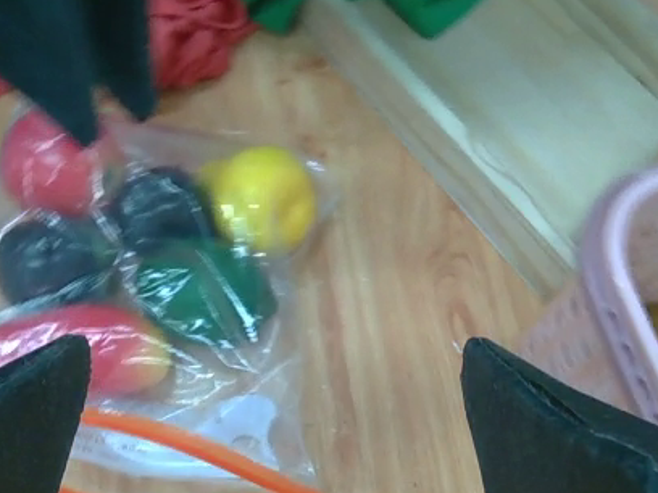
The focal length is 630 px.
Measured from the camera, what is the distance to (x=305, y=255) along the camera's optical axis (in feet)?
1.507

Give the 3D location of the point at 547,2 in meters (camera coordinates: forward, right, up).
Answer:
(0.599, 0.203, 0.227)

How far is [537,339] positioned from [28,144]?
1.116 ft

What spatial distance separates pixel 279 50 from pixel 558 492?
0.498 m

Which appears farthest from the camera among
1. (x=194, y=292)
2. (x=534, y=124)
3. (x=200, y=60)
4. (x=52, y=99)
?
(x=534, y=124)

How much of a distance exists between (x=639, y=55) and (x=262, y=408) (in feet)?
1.462

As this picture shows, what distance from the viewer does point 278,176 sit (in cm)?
40.8

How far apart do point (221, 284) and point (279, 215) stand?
6.3cm

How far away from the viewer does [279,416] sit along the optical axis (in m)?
0.397

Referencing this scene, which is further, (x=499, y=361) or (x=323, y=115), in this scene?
(x=323, y=115)

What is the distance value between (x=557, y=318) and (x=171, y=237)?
234 millimetres

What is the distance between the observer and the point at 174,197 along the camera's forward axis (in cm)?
40.7

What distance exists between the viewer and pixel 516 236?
0.455 metres

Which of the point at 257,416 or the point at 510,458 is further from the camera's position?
the point at 257,416

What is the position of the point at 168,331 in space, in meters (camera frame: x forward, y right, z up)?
(0.379, -0.098, -0.052)

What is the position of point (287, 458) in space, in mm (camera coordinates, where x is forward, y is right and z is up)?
(391, -26, -134)

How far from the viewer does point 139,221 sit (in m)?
0.397

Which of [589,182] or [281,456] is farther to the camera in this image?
[589,182]

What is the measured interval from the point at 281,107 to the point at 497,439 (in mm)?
427

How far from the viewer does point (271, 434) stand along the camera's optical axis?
1.278 feet

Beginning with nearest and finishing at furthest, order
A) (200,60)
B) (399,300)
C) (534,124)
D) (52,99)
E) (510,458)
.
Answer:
(510,458) < (52,99) < (399,300) < (200,60) < (534,124)

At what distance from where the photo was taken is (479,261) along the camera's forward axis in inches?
18.74

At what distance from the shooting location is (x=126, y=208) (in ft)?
1.309
